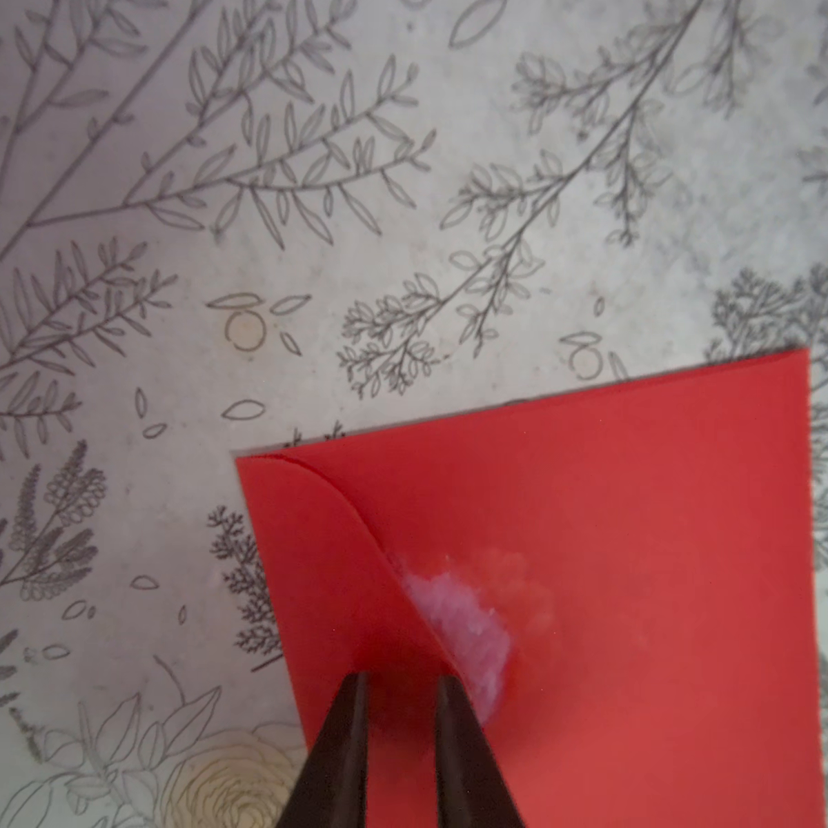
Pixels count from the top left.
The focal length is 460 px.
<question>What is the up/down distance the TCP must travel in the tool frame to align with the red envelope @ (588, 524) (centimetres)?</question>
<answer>3.0 up</answer>
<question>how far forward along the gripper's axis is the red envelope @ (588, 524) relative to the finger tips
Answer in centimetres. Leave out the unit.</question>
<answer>1.3</answer>
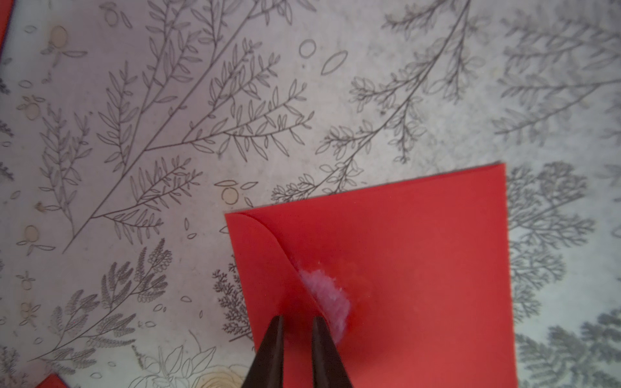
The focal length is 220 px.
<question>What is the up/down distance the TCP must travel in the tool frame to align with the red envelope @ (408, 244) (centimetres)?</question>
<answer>3.7 up</answer>
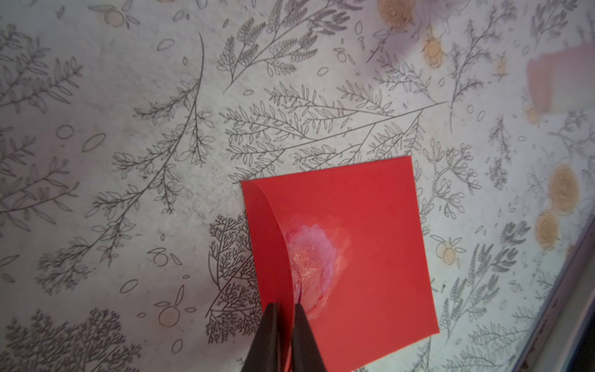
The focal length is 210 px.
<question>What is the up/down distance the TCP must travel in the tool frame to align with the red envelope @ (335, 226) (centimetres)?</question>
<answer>2.2 up</answer>
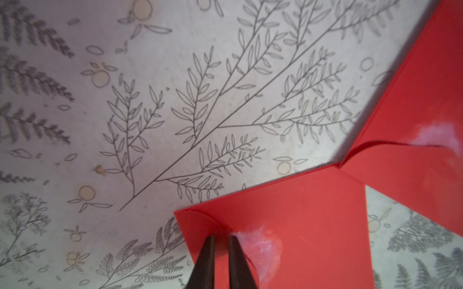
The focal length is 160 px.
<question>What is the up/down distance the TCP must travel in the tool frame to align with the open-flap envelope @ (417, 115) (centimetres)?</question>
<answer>6.5 up</answer>
